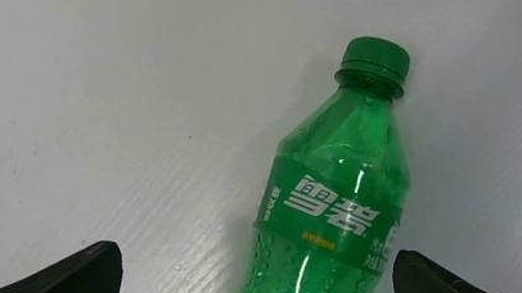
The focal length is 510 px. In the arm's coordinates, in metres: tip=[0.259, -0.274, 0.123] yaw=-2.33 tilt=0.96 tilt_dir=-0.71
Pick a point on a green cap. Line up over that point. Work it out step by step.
Green cap: at (376, 58)
Spot straight below the gripper: (269, 255)
Gap right in the image ≈ 0.044 m
Gap up in the image ≈ 0.084 m
Image right, in the arm's axes = (cos(yaw), sin(yaw)) = (cos(-2.33), sin(-2.33)) = (-0.688, -0.725)
Image up, in the arm's axes = (-sin(yaw), cos(yaw)) = (0.725, -0.688)
Move = gap right × image right + gap up × image up = 0.044 × (-0.688, -0.725) + 0.084 × (0.725, -0.688) = (0.031, -0.090) m
Goal = tip + move = (0.259, -0.274) + (0.031, -0.090) = (0.290, -0.364) m
Length of the move = √(0.031² + (-0.090)²) = 0.095 m
Lined up to begin with (within 0.02 m)? 0.095 ≥ 0.02, so no
